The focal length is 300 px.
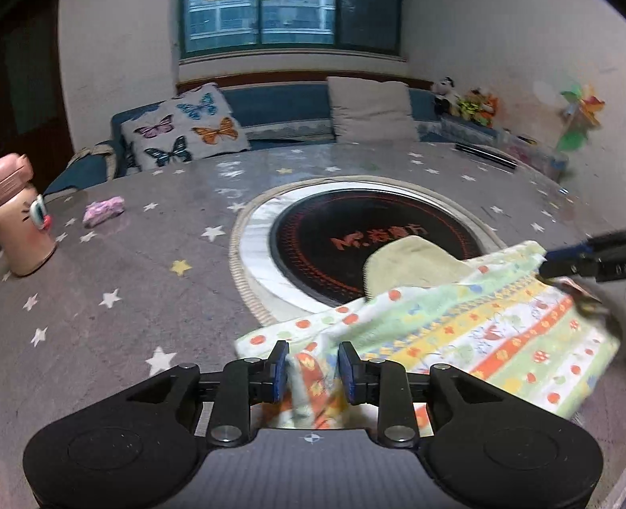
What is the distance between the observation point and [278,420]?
0.455 ft

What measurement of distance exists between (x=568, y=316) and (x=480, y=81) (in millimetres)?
2230

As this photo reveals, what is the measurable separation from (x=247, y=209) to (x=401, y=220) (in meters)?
0.182

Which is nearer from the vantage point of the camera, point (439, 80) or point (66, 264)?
point (66, 264)

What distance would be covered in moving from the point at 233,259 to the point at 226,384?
19.8 cm

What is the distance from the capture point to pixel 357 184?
0.413 m

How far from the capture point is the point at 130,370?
6.61 inches

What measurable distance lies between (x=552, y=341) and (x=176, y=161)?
1.494 metres

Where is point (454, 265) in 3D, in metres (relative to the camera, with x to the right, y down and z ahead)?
(0.126, 0.008, 0.243)

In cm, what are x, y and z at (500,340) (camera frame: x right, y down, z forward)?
(13.1, 5.8, 17.0)

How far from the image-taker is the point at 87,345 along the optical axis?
180 millimetres

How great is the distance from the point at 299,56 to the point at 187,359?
100.87 inches

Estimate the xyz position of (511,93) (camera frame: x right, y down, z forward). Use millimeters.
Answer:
(1314, -1113, 1446)

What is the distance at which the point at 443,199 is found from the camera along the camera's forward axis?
1.268 ft

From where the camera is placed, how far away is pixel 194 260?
0.268m

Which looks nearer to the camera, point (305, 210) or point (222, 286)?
point (222, 286)

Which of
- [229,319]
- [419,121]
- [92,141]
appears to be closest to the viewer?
[229,319]

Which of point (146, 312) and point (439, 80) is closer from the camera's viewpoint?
point (146, 312)

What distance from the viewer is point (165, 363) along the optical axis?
0.577 feet

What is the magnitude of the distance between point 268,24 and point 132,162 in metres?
1.747

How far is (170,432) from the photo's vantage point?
0.051 metres

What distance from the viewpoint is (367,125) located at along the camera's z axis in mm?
1715

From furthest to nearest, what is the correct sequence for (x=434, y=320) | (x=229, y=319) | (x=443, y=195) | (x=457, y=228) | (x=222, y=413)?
(x=443, y=195), (x=457, y=228), (x=229, y=319), (x=434, y=320), (x=222, y=413)
